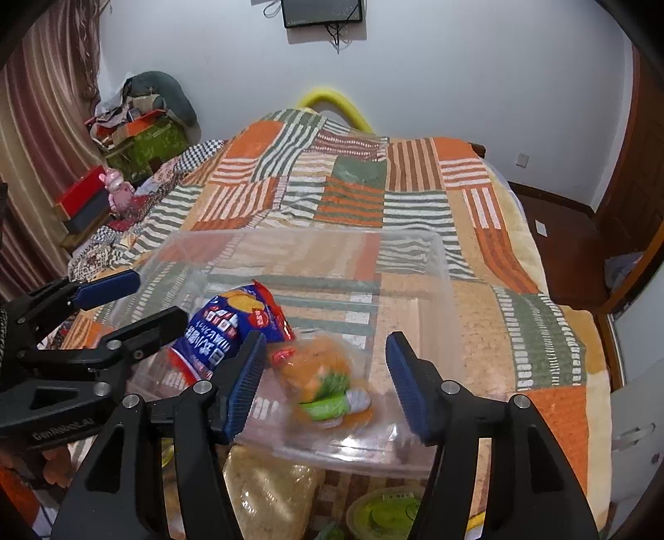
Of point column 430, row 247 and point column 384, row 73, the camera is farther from point column 384, row 73.
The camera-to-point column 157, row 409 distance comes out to 6.3 centimetres.
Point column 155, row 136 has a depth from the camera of 114.5 centimetres.
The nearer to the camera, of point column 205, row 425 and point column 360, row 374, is point column 205, row 425.
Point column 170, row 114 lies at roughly 117.6 centimetres from the camera.
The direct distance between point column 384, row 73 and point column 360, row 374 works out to 143.6 centimetres.
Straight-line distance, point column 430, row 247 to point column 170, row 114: 177.5 centimetres.
